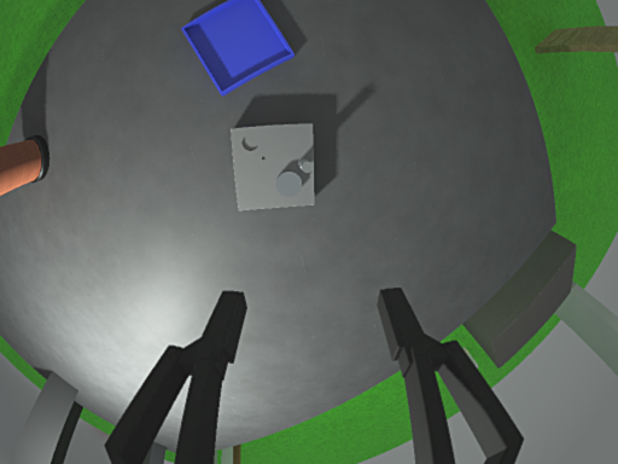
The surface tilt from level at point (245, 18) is 0°.
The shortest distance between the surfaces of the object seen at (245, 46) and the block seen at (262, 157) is 5.0 centimetres.
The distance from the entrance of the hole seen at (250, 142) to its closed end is 0.3 centimetres.
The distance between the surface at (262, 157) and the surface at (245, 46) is 16.6 centimetres.
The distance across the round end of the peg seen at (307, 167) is 1.4 centimetres.
